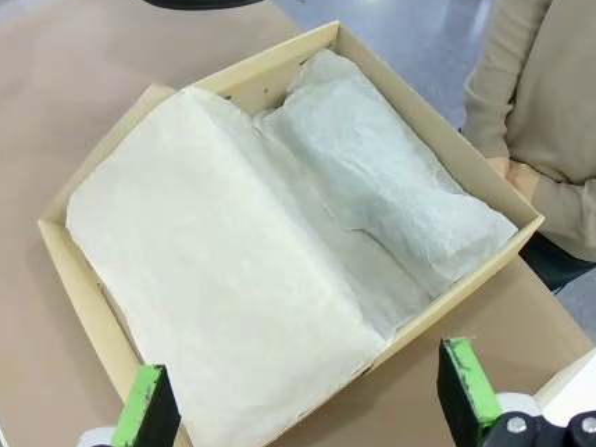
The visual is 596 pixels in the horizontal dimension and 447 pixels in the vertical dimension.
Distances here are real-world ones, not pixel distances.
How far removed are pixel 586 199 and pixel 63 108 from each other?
2.254ft

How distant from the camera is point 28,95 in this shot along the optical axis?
0.693 m

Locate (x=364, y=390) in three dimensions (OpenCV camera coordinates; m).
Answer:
(0.062, 0.157, 0.456)

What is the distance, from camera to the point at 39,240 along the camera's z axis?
0.570 metres

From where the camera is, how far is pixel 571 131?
1.533ft

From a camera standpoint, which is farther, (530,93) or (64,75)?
(64,75)

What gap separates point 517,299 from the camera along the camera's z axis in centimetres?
50.3

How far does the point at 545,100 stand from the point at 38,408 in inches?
25.11

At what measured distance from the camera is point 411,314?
1.573ft

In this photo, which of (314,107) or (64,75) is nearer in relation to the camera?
(314,107)

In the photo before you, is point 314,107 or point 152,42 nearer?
point 314,107

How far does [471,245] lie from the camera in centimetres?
44.0

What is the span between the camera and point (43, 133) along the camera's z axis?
0.651 meters

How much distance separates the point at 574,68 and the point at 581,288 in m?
1.051

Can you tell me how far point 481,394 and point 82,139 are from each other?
644 millimetres

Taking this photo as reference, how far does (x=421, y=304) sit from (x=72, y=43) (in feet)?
2.164

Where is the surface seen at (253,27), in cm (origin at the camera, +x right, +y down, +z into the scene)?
(-6.5, -28.3, 69.3)

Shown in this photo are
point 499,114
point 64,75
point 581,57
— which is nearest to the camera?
point 581,57

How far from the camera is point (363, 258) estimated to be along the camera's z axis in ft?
1.678

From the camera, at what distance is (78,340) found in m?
0.509

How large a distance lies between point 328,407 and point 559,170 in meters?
0.357

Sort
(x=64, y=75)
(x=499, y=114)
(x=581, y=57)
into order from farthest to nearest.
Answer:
(x=64, y=75)
(x=499, y=114)
(x=581, y=57)

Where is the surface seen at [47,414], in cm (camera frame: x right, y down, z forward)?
(-26.7, 20.7, 47.3)
